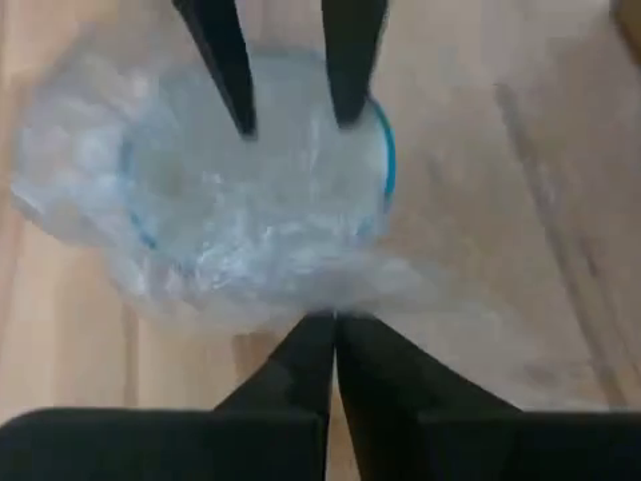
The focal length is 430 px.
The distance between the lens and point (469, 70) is 296 mm.
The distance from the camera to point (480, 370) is 222 mm.
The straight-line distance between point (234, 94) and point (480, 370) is 176 mm.
